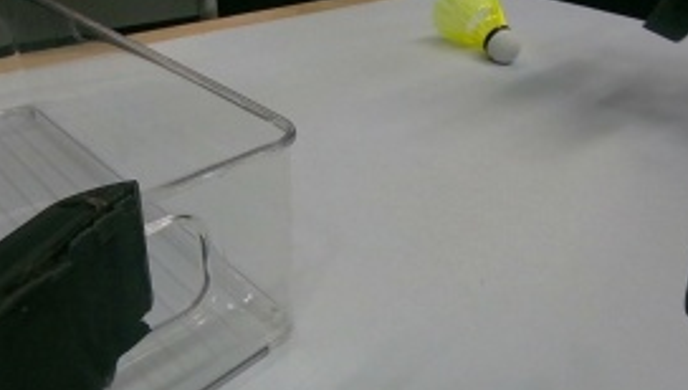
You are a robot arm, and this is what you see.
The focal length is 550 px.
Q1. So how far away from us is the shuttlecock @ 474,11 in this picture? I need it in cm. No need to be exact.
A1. Depth: 45 centimetres.

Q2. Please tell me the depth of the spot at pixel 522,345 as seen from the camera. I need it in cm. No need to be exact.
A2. Close to 19 centimetres.

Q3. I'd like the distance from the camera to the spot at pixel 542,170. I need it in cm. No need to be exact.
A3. 30 centimetres from the camera.

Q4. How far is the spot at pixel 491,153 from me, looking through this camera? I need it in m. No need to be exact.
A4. It's 0.31 metres away.

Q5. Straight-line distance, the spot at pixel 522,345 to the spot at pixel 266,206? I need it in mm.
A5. ~106 millimetres

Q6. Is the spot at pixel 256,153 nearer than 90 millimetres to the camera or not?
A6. no

